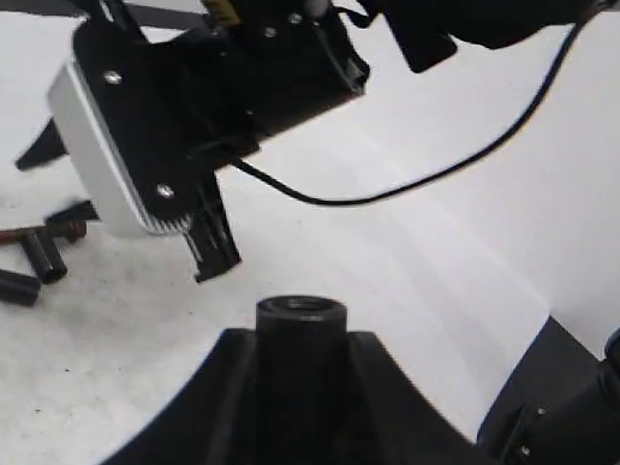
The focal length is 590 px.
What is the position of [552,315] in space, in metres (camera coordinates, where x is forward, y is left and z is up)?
(0.766, -0.304, -0.104)

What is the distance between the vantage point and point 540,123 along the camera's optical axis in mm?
708

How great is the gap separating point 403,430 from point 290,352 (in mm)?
29

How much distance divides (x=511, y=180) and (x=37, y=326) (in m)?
0.582

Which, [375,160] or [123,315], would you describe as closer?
[123,315]

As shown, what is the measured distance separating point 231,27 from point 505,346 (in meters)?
0.503

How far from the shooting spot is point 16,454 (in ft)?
0.975

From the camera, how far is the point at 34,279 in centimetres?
35.9

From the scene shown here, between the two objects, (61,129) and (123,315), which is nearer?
(61,129)

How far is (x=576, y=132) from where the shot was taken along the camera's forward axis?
2.264 ft

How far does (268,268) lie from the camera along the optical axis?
0.519 metres

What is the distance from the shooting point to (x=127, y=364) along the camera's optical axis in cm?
37.1

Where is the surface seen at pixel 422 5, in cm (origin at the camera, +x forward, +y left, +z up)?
(24.7, -4.7, 9.5)

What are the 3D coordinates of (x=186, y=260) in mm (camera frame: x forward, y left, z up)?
(469, 98, -22)

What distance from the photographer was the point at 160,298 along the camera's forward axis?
42.5 centimetres

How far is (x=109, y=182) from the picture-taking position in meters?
0.209

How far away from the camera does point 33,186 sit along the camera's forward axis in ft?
1.431

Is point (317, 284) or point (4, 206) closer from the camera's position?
point (4, 206)

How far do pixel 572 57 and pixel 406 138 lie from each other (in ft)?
0.727

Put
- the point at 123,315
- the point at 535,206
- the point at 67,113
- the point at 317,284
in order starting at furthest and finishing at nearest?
the point at 535,206
the point at 317,284
the point at 123,315
the point at 67,113

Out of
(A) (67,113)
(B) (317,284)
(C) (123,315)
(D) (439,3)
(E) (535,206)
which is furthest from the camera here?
(E) (535,206)

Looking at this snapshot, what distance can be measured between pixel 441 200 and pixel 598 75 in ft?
0.778

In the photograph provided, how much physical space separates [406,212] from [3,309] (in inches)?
20.17
